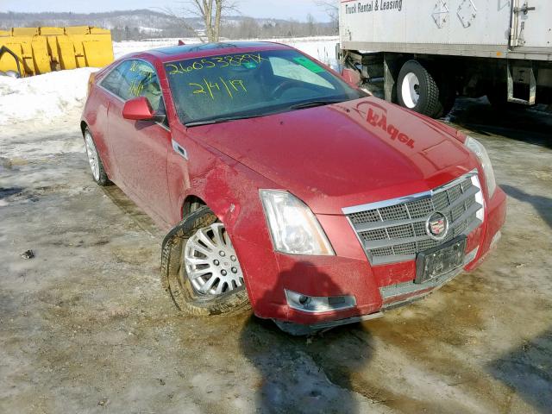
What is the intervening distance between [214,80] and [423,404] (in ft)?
8.83

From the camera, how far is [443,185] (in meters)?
2.92

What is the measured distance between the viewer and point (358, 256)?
2.70 meters

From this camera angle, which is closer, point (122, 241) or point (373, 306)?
point (373, 306)

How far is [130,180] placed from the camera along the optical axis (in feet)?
15.5

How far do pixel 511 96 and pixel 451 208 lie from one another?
5412 mm

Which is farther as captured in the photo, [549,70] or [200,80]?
[549,70]

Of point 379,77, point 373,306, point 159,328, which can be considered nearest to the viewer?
point 373,306

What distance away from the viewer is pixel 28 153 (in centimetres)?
843

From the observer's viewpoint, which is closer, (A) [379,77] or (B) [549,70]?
(B) [549,70]

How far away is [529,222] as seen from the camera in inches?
185

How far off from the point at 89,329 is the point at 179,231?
853 millimetres

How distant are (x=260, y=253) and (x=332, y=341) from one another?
0.74m

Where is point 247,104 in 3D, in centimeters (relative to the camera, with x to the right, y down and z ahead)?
(-20, -74, 392)

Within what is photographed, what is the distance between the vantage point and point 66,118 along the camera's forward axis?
455 inches

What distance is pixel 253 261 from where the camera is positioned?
2830 millimetres

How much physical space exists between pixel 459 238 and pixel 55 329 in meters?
2.50

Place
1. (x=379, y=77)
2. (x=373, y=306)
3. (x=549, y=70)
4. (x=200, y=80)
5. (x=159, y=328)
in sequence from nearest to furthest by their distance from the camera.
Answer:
(x=373, y=306) < (x=159, y=328) < (x=200, y=80) < (x=549, y=70) < (x=379, y=77)

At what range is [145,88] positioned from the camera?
444 centimetres

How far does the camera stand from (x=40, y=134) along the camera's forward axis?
10070mm

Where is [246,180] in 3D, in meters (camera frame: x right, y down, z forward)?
(-0.16, -0.14, 2.94)

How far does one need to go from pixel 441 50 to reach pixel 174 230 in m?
6.75

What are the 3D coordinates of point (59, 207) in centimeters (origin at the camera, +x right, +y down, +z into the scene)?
(-230, 0, 570)
